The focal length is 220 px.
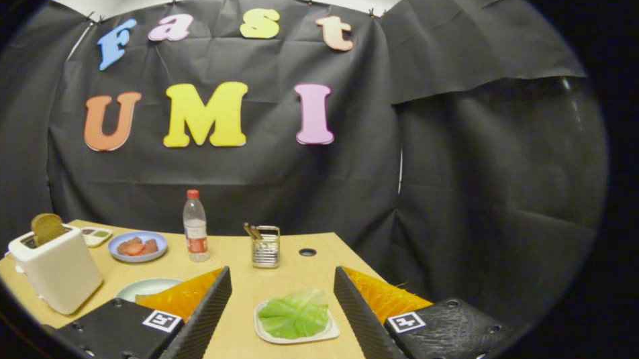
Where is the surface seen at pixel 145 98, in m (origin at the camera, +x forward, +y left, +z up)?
(0.654, 0.757, 0.417)

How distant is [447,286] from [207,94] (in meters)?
1.374

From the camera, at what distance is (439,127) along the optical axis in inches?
30.46

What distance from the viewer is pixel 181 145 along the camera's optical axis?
75.5 centimetres

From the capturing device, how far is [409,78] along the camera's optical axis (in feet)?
2.809

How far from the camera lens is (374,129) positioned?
3.201ft

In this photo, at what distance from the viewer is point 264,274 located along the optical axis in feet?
1.646

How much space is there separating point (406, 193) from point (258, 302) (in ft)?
2.723

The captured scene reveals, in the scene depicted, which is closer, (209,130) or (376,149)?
(209,130)

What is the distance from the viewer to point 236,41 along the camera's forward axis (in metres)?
0.761

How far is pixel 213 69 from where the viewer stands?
748 millimetres

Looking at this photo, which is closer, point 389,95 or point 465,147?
point 465,147

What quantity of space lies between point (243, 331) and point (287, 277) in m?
0.235

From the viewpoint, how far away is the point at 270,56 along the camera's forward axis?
833 millimetres

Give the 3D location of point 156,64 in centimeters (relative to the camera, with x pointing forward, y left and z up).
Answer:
(63.6, 73.5, 62.2)

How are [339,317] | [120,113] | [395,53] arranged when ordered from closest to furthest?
1. [339,317]
2. [120,113]
3. [395,53]

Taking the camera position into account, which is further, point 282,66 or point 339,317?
point 282,66

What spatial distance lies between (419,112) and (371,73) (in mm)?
336

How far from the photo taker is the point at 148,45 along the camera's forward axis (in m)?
0.585

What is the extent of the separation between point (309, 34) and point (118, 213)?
1.365 m

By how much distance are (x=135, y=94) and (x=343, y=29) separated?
3.710 feet

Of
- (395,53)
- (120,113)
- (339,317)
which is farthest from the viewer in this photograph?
(395,53)

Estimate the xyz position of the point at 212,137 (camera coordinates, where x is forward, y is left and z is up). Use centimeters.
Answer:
(80.0, 43.8, 20.1)
